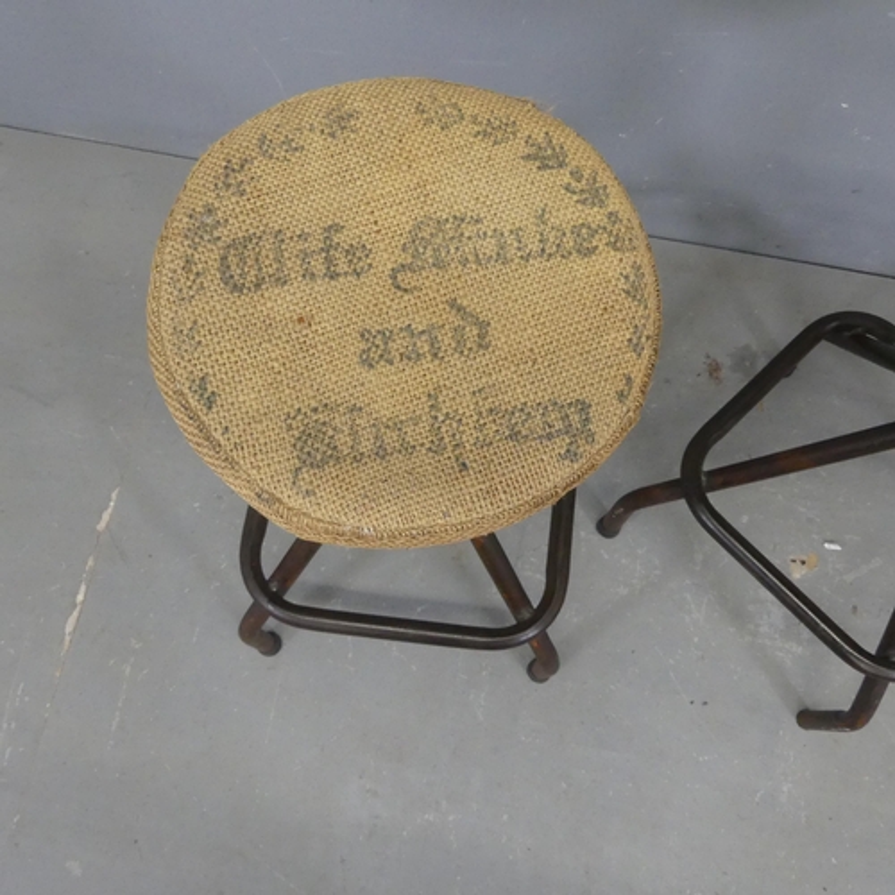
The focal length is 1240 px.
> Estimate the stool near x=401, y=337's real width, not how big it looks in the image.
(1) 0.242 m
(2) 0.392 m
(2)
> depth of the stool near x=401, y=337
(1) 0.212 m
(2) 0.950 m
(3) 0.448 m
(2)
